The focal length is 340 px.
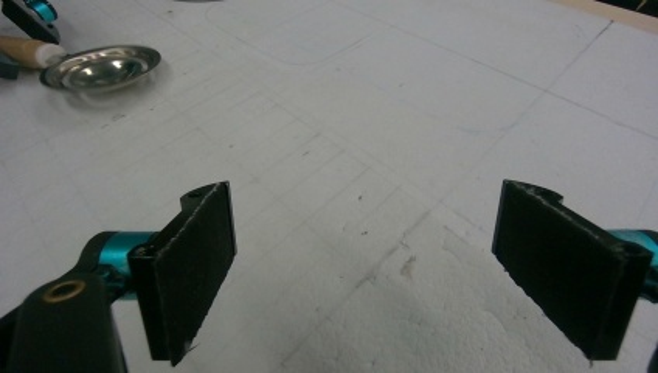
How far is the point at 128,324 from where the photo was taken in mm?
122

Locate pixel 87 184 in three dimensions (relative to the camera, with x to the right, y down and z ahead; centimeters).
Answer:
(-12.9, -0.1, 17.9)

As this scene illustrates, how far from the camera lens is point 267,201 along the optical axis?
0.562 ft

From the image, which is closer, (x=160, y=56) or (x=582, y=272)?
(x=582, y=272)

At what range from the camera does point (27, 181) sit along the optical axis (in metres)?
0.182

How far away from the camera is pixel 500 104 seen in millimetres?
216

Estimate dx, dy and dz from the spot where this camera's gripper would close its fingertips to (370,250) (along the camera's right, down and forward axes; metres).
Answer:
(0.010, 0.023, 0.041)

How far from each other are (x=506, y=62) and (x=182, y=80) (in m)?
0.234

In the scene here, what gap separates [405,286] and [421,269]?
0.011 m

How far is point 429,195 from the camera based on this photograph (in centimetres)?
17.3

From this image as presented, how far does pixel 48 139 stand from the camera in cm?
20.3

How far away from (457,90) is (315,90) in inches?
3.71

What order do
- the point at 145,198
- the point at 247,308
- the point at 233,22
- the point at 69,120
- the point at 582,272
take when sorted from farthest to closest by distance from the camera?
the point at 233,22 > the point at 69,120 > the point at 145,198 > the point at 247,308 > the point at 582,272

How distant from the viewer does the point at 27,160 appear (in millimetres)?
192

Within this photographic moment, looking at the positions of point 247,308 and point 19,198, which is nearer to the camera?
point 247,308

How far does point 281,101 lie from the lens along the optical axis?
0.220m

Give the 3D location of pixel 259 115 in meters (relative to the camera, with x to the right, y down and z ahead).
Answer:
(-0.043, -0.044, 0.212)

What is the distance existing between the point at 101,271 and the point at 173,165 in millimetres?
127

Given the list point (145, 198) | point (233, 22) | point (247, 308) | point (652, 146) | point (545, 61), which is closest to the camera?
point (247, 308)

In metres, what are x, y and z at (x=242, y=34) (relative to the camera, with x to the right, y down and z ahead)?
(-0.070, -0.124, 0.276)

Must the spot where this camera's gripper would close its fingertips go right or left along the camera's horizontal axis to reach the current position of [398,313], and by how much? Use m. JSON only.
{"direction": "right", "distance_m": 0.019}

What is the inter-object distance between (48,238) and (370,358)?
0.157m

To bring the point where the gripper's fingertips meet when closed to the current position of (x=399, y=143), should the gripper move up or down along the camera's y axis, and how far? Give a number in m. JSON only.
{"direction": "up", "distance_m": 0.031}

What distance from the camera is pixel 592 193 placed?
0.172 metres

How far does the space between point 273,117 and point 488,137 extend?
0.129m

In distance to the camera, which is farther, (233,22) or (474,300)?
(233,22)

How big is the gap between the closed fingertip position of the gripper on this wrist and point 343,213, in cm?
5.4
